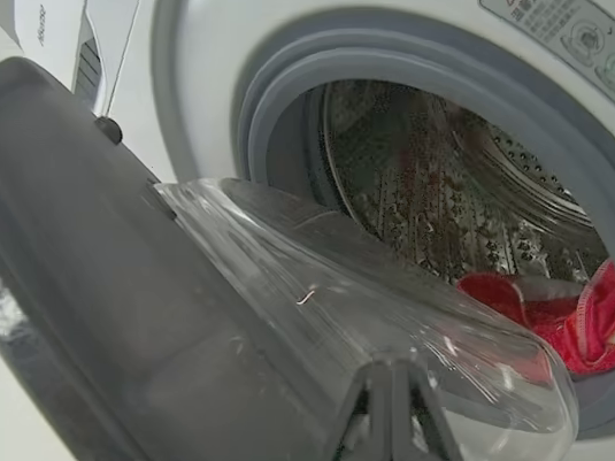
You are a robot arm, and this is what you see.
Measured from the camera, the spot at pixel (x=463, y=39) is 23.4 centimetres away.
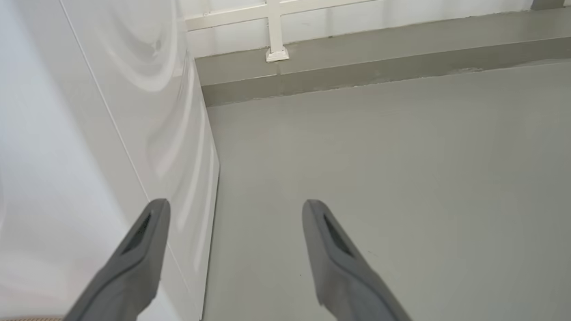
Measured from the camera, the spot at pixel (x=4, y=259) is 30.1 centimetres away.
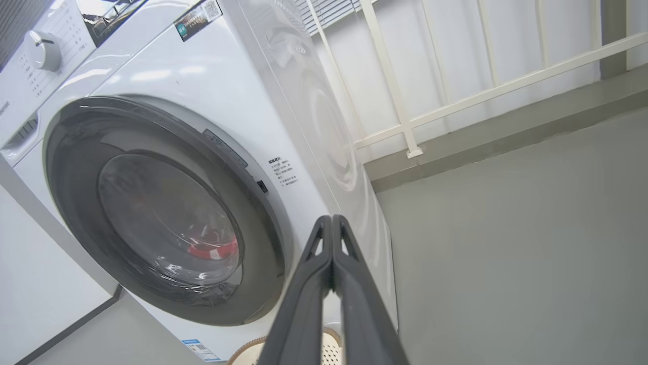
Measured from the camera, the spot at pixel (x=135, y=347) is 98.0 centimetres away.
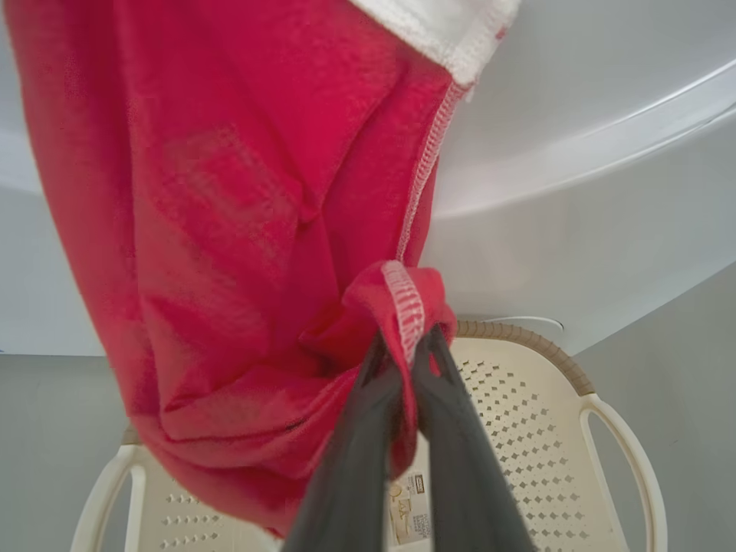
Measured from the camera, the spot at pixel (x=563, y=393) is 22.8 centimetres away.
